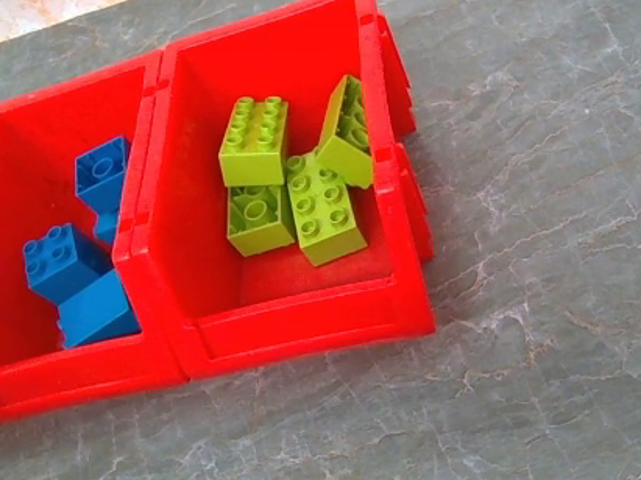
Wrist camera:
the lime green brick at (331,236) real width - 0.030 m
required jaw opening for the blue brick at (64,259) - 0.040 m
distance from camera to the lime green brick at (331,236) - 0.311 m
